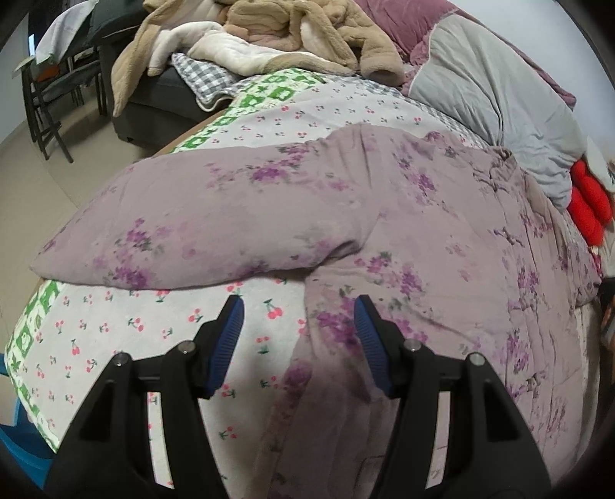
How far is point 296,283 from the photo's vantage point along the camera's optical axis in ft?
0.635

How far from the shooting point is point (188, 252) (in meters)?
0.178

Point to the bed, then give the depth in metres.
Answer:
(115,338), 0.152 metres

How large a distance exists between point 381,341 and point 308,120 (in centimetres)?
35.8

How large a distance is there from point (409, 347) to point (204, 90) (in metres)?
0.599

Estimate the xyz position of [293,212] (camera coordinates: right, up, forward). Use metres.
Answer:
(-0.004, 0.026, 0.188)

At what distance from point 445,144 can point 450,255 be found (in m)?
0.222

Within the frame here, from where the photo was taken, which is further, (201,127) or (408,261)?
(201,127)

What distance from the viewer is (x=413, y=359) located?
6.9 cm

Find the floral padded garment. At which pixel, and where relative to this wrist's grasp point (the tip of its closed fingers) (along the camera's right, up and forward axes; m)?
[384,215], offset (0.081, 0.062, 0.080)

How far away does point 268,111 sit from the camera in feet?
1.113

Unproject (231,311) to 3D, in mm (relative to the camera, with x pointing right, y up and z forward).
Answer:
(-31, -31, 104)

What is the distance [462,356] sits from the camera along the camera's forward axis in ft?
0.475

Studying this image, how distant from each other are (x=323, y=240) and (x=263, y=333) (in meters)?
0.083

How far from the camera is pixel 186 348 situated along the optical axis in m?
0.073

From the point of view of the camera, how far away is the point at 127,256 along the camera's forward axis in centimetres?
17.4

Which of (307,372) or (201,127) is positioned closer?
(307,372)

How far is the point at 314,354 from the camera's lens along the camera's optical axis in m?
0.136
